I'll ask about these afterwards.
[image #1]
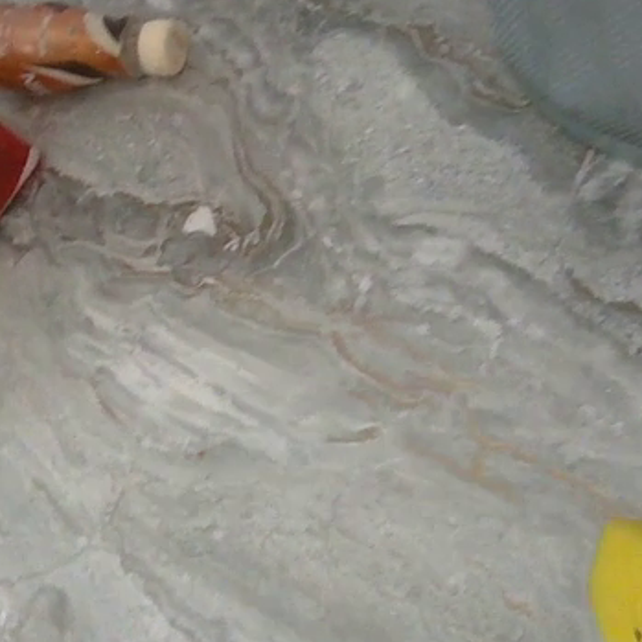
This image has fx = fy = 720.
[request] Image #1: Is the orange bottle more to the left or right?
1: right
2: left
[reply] 2
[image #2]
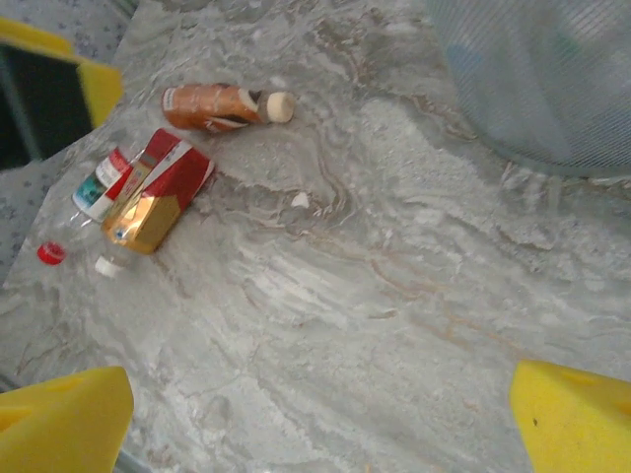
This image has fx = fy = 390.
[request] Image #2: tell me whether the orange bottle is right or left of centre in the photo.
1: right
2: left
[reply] 2
